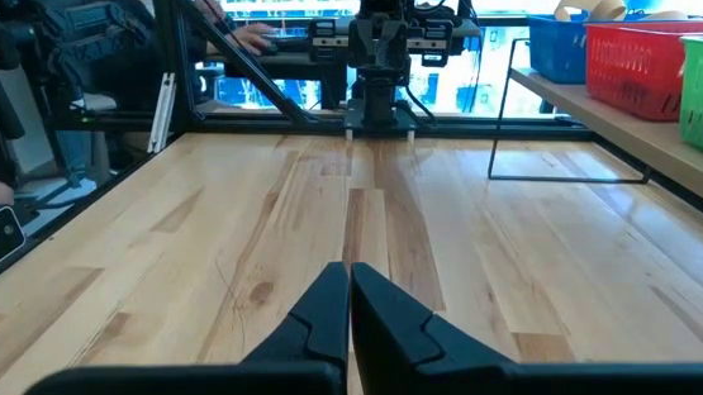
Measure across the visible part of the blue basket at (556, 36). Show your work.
Physical size ≈ 6.0 cm
Edges: (557, 20), (557, 81)
Size in pixels = 81 − 20 = 61 px
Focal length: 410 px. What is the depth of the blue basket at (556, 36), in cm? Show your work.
Distance = focal length × physical size ÷ size in pixels = 410 × 6.0 ÷ 61 = 40.3 cm
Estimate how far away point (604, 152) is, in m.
0.616
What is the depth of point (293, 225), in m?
0.427
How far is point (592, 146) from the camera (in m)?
0.638
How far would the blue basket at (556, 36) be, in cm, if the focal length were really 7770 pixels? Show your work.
Distance = focal length × physical size ÷ size in pixels = 7770 × 6.0 ÷ 61 = 764.3 cm
